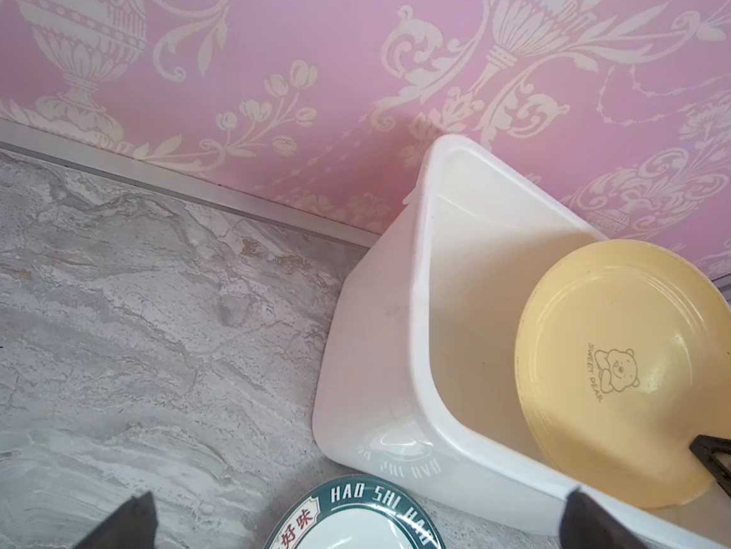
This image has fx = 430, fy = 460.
lateral delta fingertips to the plastic bin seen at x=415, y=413
Tell me briefly. 30mm right.
Looking at this photo, what's the depth of the plastic bin? Tell me briefly. About 224mm from the camera.
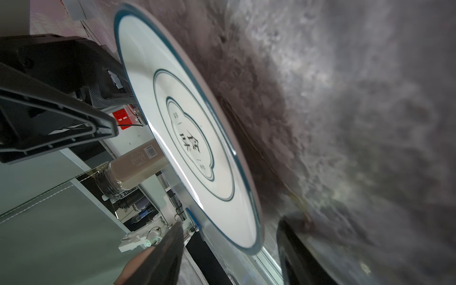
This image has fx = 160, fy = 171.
lateral delta fingertips to the pale plate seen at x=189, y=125
Tell me briefly. 27mm left.
Looking at this photo, what's the depth of the pale plate? Tell me briefly. About 106mm from the camera.
